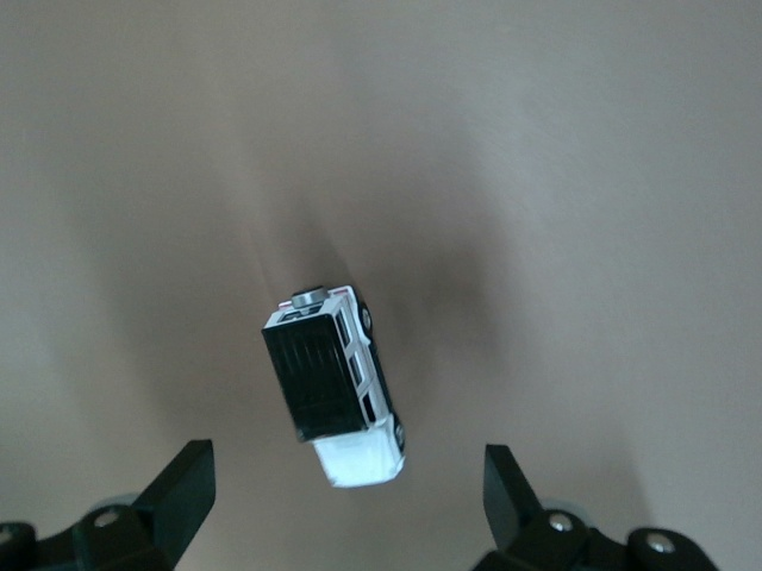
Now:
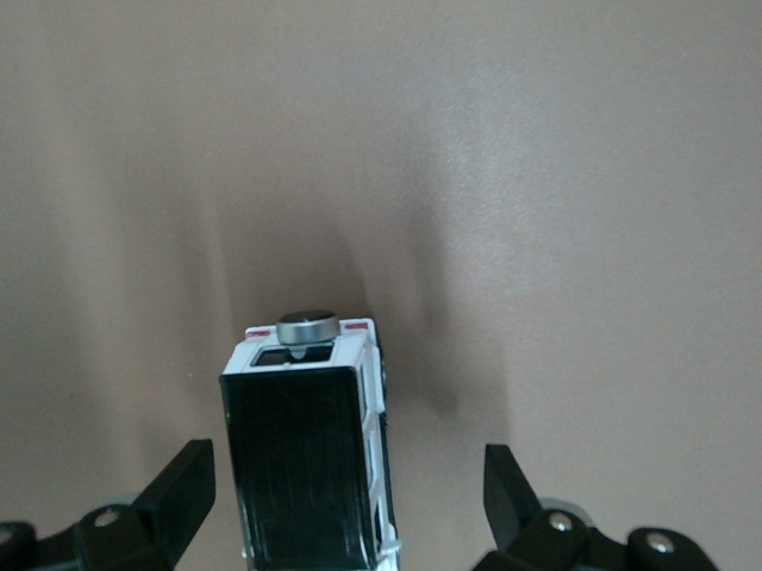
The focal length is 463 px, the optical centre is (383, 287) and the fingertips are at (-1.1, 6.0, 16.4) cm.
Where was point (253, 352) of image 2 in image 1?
[279, 315]
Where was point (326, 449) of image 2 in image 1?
[325, 360]
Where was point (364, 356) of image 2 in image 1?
[342, 308]
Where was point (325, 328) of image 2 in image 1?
[318, 295]
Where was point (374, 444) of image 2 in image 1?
[360, 359]
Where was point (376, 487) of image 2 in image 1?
[366, 384]
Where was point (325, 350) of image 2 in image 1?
[318, 307]
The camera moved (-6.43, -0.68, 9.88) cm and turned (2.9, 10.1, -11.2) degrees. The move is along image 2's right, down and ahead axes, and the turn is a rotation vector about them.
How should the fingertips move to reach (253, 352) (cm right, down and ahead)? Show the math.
In image 1: (279, 315)
Lens distortion: small
With the camera's turn undone = (279, 315) rotated by (-2.9, -10.1, 11.2) degrees = (183, 310)
Shift in x = 183 − 253 = -70 px
Pixels from centre = 183 − 383 = -200 px
Depth = (focal length × move right − pixels from centre × move ahead) / shift = (463 × (-6.43) − (-200) × 9.88) / (-70) = (-2977.09 − (-1976)) / (-70) = -1001.09 / (-70) = 14.3 cm
Right of the camera = (x − centre x) × depth / focal length = (253 − 383) × 14.3 / 463 = -4.0 cm
Down from the camera = (y − centre y) × depth / focal length = (352 − 287) × 14.3 / 463 = 2.0 cm
Offset = (right, down, depth) − fingertips = (-4.0, 2.0, 14.3) − (-1.1, 6.0, 16.4) = (-2.9, -4.0, -2.1) cm
Is that point where the fingertips would close? no
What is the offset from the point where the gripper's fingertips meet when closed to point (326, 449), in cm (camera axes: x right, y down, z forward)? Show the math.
In image 1: (325, 360)
Lens distortion: small
With the camera's turn undone = (325, 360) rotated by (-2.9, -10.1, 11.2) degrees = (223, 366)
Shift in x = 223 − 326 = -103 px
Pixels from centre = 223 − 383 = -160 px
Depth = (focal length × move right − pixels from centre × move ahead) / shift = (463 × (-6.43) − (-160) × 9.88) / (-103) = (-2977.09 − (-1580.8)) / (-103) = -1396.29 / (-103) = 13.6 cm
Right of the camera = (x − centre x) × depth / focal length = (326 − 383) × 13.6 / 463 = -1.7 cm
Down from the camera = (y − centre y) × depth / focal length = (449 − 287) × 13.6 / 463 = 4.8 cm
Offset = (right, down, depth) − fingertips = (-1.7, 4.8, 13.6) − (-1.1, 6.0, 16.4) = (-0.6, -1.2, -2.8) cm
Is that point where the fingertips would close? maybe
